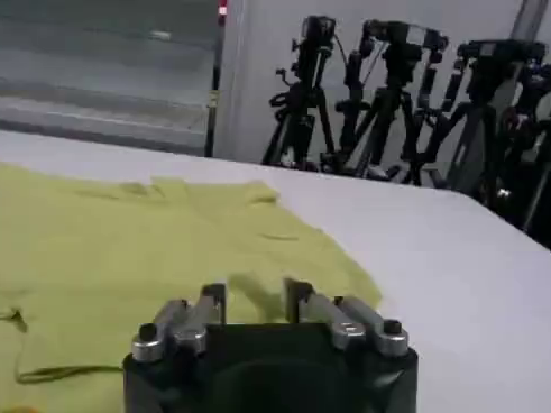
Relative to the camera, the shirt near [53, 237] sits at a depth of 303 millimetres.
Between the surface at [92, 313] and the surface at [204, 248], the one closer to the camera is the surface at [92, 313].
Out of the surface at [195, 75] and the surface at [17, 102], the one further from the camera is the surface at [195, 75].
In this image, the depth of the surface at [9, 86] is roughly 1165 millimetres.
